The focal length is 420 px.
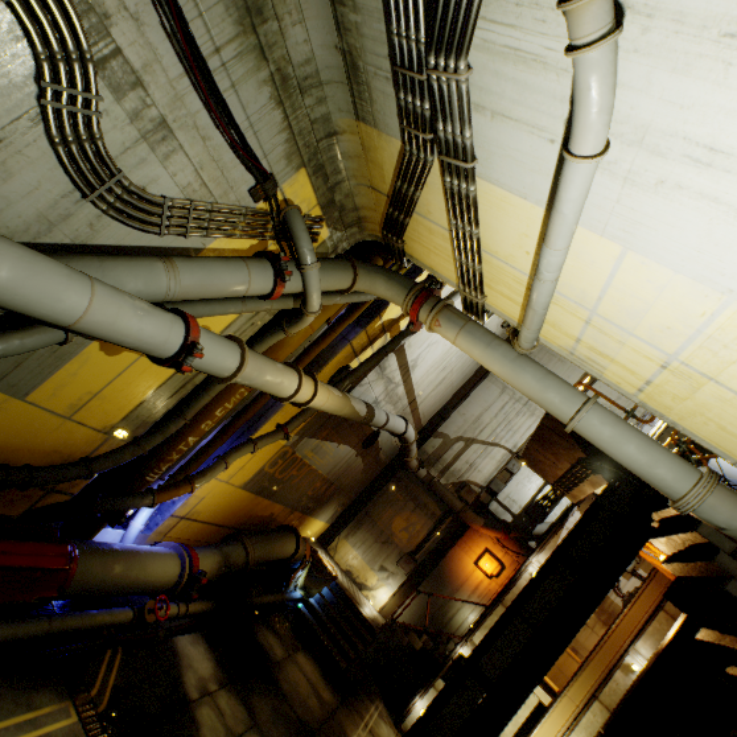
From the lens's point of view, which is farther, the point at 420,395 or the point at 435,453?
the point at 435,453

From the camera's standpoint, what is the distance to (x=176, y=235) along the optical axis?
488 cm

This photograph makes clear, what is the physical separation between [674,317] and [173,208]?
5237 millimetres

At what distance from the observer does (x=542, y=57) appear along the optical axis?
3.12 m

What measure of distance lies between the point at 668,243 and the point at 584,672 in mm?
12806

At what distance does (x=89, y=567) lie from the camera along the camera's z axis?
5626mm

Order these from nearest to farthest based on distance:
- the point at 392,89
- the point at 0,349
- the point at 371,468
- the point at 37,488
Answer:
the point at 0,349, the point at 392,89, the point at 37,488, the point at 371,468

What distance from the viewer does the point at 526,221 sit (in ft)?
14.6

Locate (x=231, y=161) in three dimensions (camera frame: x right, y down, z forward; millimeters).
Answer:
(-1606, -2418, 4882)

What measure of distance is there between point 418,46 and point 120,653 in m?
8.22

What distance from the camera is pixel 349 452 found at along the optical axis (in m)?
13.5

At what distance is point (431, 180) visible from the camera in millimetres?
5083

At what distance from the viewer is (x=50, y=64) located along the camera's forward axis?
3267 mm

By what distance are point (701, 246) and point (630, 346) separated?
1587 millimetres

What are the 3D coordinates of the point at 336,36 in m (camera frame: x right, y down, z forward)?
(-0.35, -3.53, 4.46)

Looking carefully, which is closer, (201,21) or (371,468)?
(201,21)

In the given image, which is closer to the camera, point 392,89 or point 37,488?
point 392,89

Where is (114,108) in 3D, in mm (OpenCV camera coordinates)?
(-2325, -2368, 3775)

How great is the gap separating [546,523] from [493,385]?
5.80m

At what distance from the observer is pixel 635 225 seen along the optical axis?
357 cm

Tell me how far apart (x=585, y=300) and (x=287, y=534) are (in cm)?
941

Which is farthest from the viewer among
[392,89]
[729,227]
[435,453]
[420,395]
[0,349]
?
[435,453]

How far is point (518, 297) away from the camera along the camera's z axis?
18.2 ft
